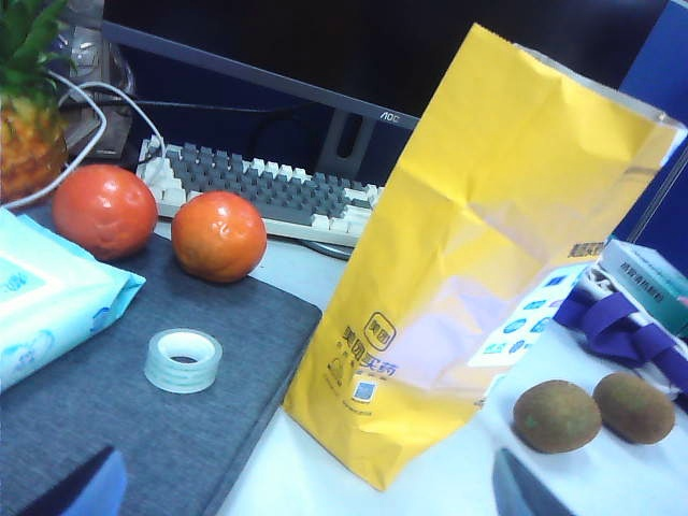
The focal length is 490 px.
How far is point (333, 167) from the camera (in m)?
0.705
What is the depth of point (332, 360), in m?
0.315
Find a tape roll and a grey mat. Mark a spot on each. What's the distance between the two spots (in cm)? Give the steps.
Tape roll: pixel (184, 360), depth ≈ 33.3 cm
Grey mat: pixel (162, 431), depth ≈ 28.6 cm
Difference in the image plane ≈ 3.2 cm
Depth difference = 33.3 − 28.6 = 4.7 cm
Total distance = √(difference in the image plane² + depth difference²) = √(3.2² + 4.7²) = 5.7 cm
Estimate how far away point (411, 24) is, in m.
0.534
